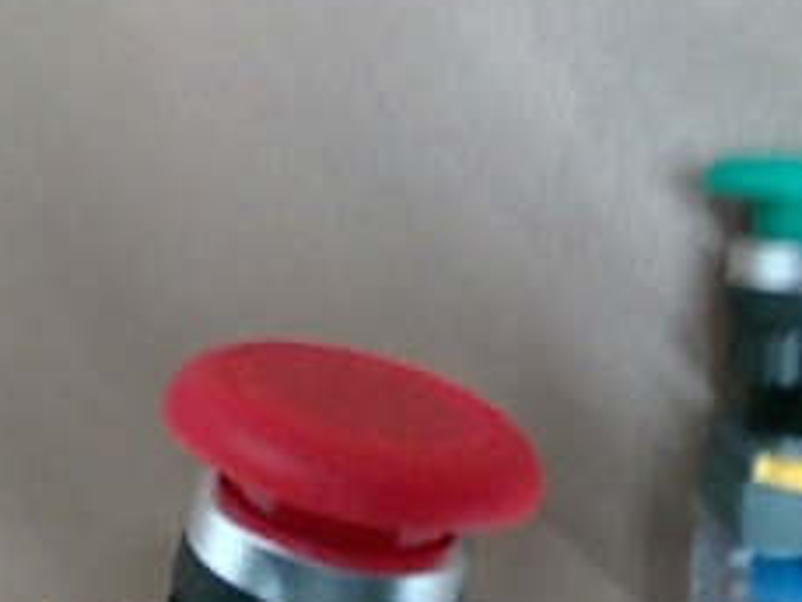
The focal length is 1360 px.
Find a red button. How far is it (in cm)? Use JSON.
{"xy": [355, 456], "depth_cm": 13.1}
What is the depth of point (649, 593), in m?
0.21
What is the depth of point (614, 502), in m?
0.21
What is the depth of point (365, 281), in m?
0.22
